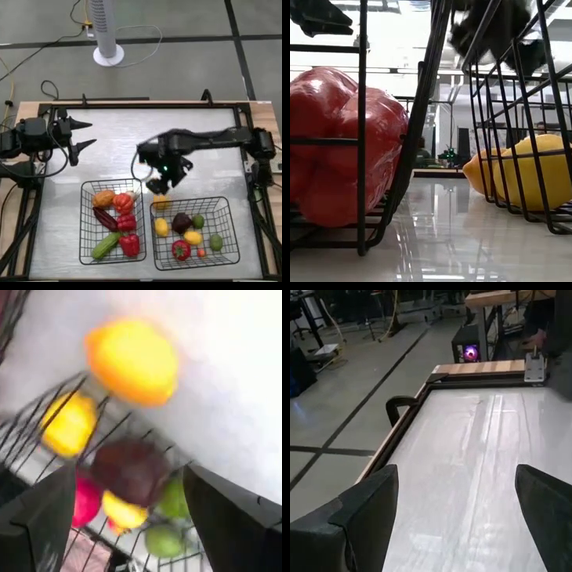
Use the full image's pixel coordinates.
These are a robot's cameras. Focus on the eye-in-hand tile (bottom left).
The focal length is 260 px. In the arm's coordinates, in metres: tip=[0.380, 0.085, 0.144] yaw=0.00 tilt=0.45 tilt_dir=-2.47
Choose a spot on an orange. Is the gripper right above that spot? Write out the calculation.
Orange: pixel (131, 360)
Going straight down, the gripper lands at: (171, 381)
Offset right in the picture ≈ -0.029 m
Offset up in the picture ≈ 0.014 m
Picture right, in the arm's axes = (cos(yaw), sin(yaw)) = (cos(0.00), sin(0.00)) = (1.000, 0.000)
Picture up, in the arm's axes = (-sin(yaw), cos(yaw)) = (0.000, 1.000)
Move = offset right * picture right + offset up * picture up = -0.029 * (1.000, 0.000) + 0.014 * (0.000, 1.000) = (-0.029, 0.014) m
Goal = tip + move = (0.380, 0.085) + (-0.029, 0.014) = (0.351, 0.099) m
Length of the move = sqrt((-0.029)^2 + 0.014^2) = 0.032 m
Lined up (within 0.02 m)? 0.032 >= 0.02, so no
